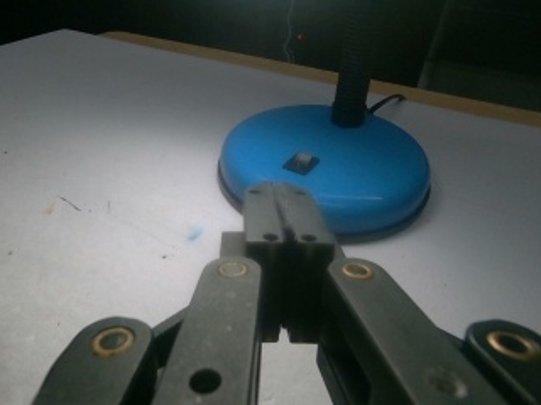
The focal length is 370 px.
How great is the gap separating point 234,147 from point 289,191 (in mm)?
146

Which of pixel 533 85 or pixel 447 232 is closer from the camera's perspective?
pixel 447 232

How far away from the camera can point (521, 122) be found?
37.1cm

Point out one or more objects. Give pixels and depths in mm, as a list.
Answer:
- small switch [301, 161]: 225 mm

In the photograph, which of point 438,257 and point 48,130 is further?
point 48,130

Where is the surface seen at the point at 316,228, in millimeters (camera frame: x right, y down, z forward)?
(10, 6, 83)

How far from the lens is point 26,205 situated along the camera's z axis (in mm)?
222

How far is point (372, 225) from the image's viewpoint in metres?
0.21

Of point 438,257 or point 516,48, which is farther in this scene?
point 516,48

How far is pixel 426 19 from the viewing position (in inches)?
52.56

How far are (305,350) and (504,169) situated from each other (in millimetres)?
223

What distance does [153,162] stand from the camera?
269 millimetres

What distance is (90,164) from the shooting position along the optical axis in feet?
0.86

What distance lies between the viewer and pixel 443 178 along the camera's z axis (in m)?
0.27

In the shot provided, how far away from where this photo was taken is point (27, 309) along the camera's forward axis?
0.16 meters

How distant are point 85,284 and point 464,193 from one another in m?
0.24

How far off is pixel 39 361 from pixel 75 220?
9.1 centimetres

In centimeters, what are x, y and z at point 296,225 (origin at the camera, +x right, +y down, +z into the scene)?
(0.6, 0.5, 8.3)
